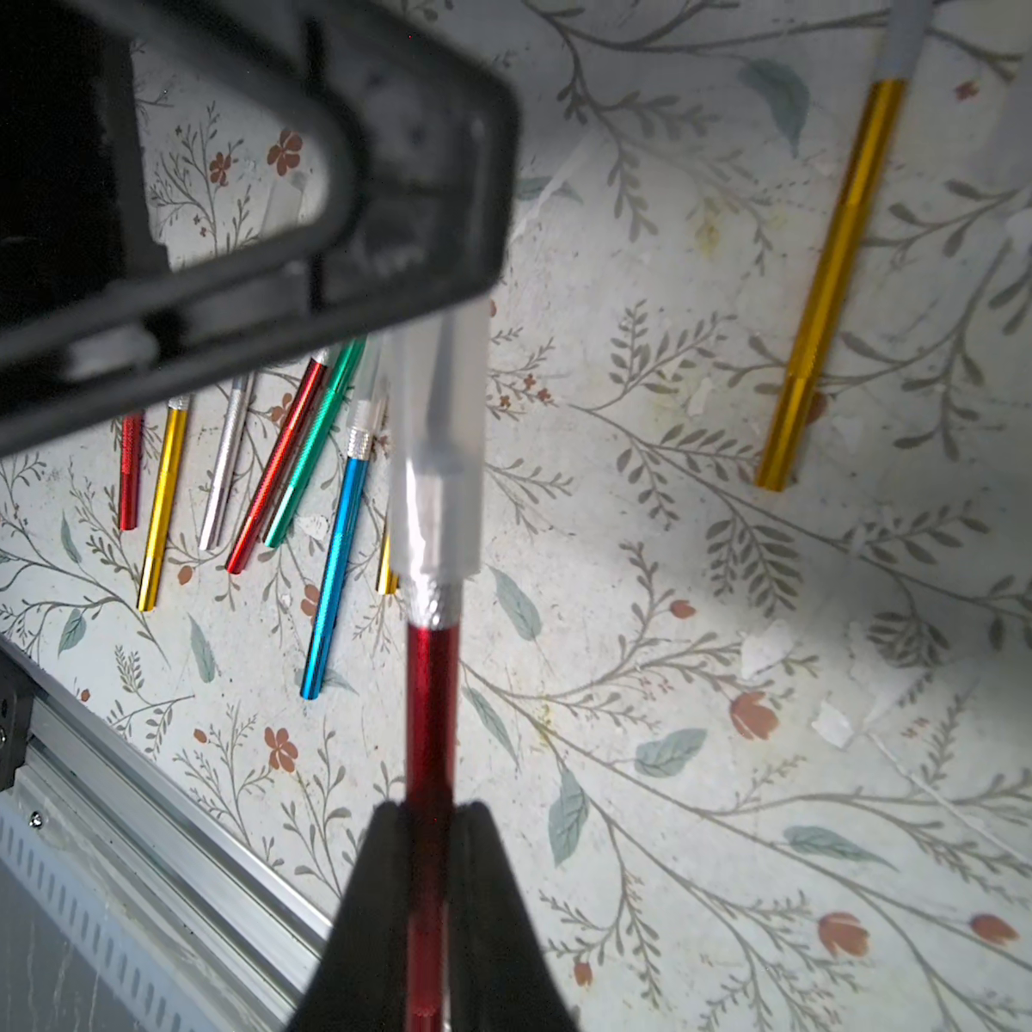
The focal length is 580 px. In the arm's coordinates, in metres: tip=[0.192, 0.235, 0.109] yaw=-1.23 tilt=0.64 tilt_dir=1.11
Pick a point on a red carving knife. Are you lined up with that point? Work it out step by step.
Red carving knife: pixel (432, 707)
Going straight down, the gripper lands at: (587, 673)
Error right in the picture: about 0.006 m (measured parallel to the ground, though from here the point appears left of the landing spot)
Error up in the picture: about 0.026 m (measured parallel to the ground, though from here the point appears below the landing spot)
Picture right, in the arm's axes = (cos(yaw), sin(yaw)) = (cos(-1.23), sin(-1.23)) = (0.334, -0.942)
Picture up, in the arm's axes = (-sin(yaw), cos(yaw)) = (0.942, 0.334)
Move = error right * picture right + error up * picture up = 0.006 * (0.334, -0.942) + 0.026 * (0.942, 0.334) = (0.026, 0.003) m
Target = tip + move = (0.192, 0.235) + (0.026, 0.003) = (0.218, 0.238) m
Distance to move = sqrt(0.026^2 + 0.003^2) = 0.026 m
Lined up (within 0.02 m)? 0.026 >= 0.02, so no
